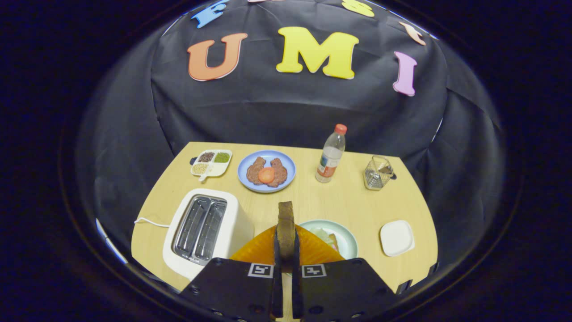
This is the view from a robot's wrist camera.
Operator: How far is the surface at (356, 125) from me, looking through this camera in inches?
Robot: 27.3 in.
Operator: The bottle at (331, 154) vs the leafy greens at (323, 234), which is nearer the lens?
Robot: The leafy greens.
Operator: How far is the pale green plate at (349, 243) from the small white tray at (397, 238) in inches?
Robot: 7.5 in.
